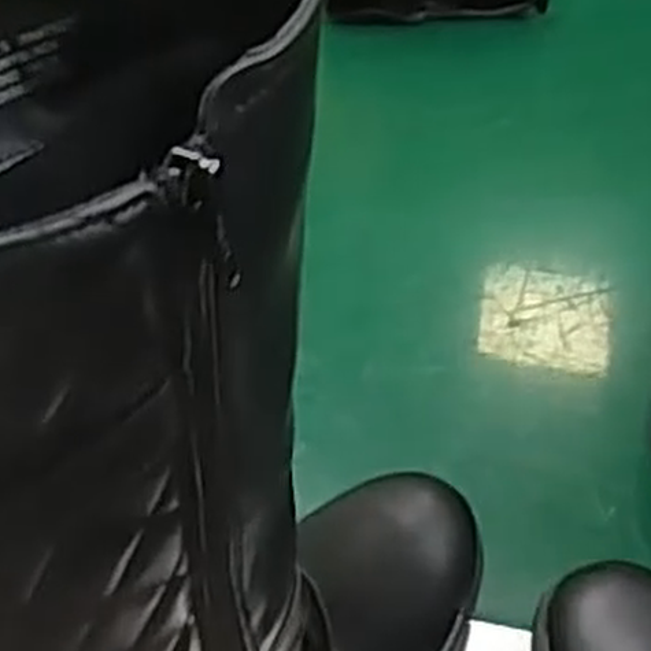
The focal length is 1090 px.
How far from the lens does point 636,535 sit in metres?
0.54

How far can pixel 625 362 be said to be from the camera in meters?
0.60

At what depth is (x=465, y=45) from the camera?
809 mm

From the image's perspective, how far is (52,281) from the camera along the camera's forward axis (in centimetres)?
16.4

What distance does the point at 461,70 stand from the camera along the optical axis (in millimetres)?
788

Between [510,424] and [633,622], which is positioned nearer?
[633,622]

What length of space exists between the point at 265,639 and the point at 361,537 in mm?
131

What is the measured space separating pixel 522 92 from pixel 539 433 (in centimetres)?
29.8

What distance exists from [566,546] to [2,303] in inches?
16.56

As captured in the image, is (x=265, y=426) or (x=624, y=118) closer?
(x=265, y=426)

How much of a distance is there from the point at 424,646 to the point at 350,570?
39 mm

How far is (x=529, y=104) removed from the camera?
2.488 ft

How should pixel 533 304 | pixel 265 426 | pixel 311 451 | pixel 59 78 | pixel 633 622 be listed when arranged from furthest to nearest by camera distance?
pixel 533 304
pixel 311 451
pixel 633 622
pixel 265 426
pixel 59 78

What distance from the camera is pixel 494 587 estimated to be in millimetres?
509

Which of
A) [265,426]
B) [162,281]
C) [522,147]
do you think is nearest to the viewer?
[162,281]

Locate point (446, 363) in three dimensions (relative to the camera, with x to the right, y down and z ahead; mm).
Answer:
(65, 20, 590)

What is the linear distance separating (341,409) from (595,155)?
0.28m

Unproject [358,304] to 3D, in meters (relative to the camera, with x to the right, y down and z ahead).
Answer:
(0.018, -0.012, 0.604)

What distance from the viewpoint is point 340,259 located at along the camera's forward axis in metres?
0.62

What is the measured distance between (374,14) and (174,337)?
0.68 m

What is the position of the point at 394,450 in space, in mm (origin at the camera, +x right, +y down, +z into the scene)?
(34, 62, 553)

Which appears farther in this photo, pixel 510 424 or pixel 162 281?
pixel 510 424

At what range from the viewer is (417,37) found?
0.82 m
